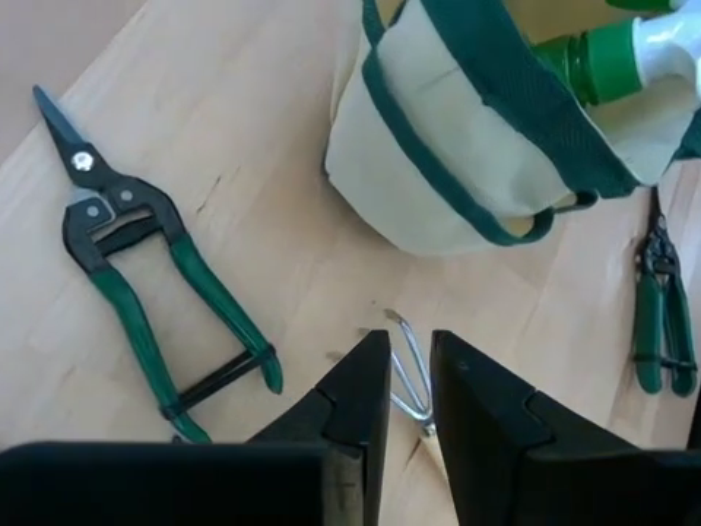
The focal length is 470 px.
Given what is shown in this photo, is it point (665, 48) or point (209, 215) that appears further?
point (209, 215)

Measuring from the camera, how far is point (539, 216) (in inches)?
6.91

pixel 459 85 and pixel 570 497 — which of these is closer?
pixel 570 497

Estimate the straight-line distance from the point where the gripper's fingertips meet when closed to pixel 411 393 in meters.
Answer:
0.16

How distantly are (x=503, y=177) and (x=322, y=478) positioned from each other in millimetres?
140

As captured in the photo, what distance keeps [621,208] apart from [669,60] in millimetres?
204

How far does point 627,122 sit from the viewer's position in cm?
17.5

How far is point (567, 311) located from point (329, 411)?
0.969 feet

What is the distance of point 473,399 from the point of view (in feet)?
0.24

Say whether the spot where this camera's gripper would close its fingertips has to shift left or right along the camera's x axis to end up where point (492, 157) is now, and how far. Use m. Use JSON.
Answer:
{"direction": "right", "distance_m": 0.033}

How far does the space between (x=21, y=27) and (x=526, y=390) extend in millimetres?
246

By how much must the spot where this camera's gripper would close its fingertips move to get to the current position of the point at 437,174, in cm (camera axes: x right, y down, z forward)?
(1.8, -5.1, 5.8)

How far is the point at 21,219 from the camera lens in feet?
0.65

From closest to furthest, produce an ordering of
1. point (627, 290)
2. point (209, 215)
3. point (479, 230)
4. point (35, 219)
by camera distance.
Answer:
point (479, 230)
point (35, 219)
point (209, 215)
point (627, 290)

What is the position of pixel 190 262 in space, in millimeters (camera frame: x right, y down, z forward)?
(-72, 0, 214)

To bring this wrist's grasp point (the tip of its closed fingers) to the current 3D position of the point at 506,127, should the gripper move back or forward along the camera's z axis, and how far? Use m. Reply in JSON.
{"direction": "forward", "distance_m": 0.035}

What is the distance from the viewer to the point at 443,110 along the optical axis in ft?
0.49

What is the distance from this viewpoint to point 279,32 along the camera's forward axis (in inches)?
10.06

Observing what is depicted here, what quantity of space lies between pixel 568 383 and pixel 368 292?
0.528 ft

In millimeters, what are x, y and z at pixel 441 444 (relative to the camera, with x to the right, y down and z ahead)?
(18, 36, 93)

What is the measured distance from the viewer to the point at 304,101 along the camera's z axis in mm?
257

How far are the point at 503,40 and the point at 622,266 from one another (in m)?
0.28

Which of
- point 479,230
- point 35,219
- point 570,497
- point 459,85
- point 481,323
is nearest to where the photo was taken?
point 570,497

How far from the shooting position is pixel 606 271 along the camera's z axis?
1.121ft

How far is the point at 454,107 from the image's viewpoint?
147 mm

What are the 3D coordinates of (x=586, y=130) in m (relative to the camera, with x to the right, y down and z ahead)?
(0.068, -0.038, 0.134)

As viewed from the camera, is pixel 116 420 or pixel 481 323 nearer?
pixel 116 420
